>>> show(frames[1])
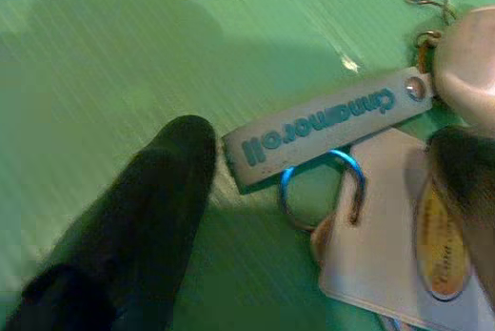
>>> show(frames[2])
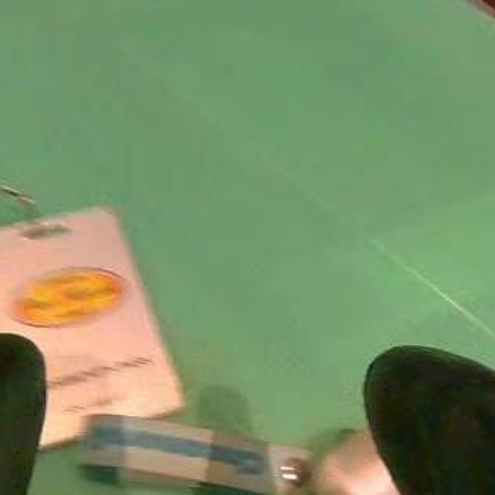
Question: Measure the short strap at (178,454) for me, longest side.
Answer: About 6.1 cm, I think.

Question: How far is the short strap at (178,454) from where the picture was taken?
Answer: The short strap at (178,454) sits about 17.1 cm away.

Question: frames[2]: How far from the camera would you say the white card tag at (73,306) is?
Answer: Looks like 20.4 cm.

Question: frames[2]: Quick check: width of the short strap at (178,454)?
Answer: Maybe 1.6 cm.

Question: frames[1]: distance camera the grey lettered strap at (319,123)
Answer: It's 10.4 cm away.

